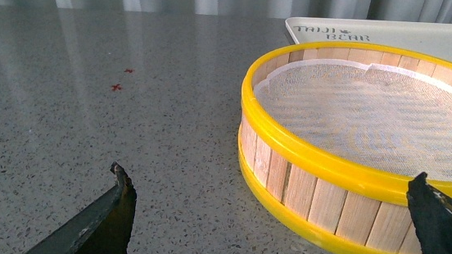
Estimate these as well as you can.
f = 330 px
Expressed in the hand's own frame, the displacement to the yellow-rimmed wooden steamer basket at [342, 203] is 5.0 cm right, 6.3 cm down and 6.0 cm forward.
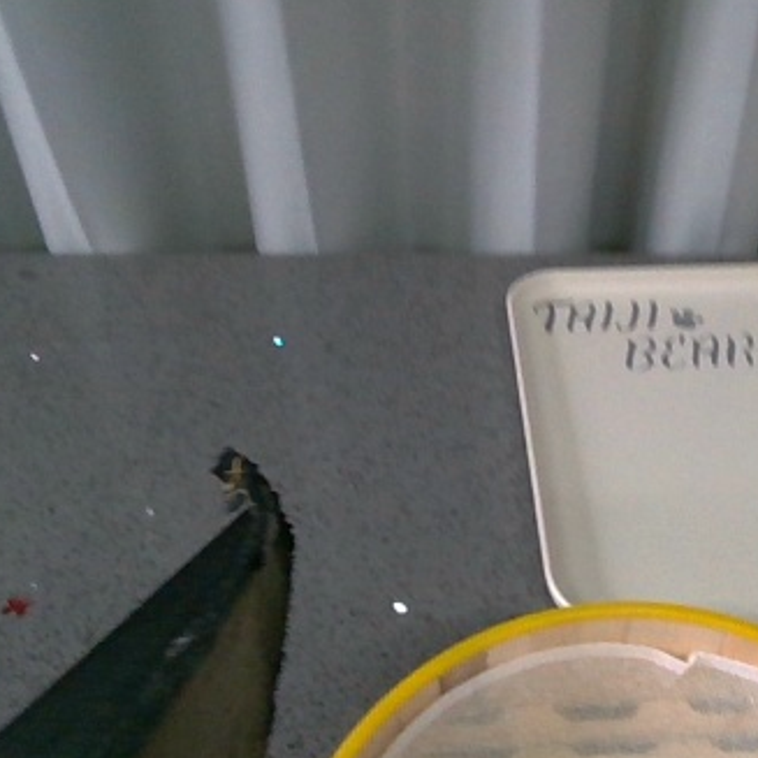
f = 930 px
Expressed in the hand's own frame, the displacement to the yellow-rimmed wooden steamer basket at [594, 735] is 3.0 cm right, 22.1 cm down and 13.6 cm forward.
